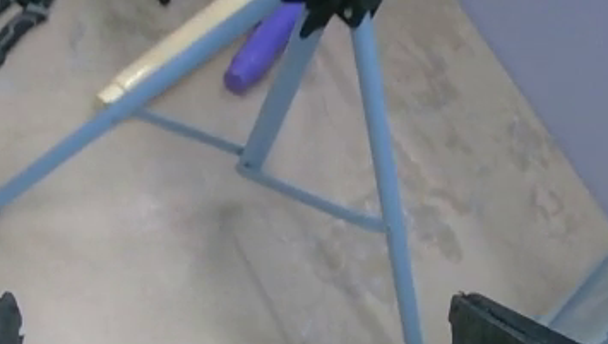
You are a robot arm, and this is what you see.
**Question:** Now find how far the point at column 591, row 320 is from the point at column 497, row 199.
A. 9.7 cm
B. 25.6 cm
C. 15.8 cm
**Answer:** B

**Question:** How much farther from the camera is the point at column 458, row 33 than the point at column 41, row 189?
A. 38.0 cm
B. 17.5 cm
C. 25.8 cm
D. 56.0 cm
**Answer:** C

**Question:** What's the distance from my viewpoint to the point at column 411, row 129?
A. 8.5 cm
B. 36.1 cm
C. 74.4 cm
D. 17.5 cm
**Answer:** C

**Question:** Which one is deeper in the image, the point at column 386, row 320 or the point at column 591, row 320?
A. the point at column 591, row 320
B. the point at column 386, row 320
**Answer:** B

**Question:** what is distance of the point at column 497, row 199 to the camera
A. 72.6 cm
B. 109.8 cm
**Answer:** A

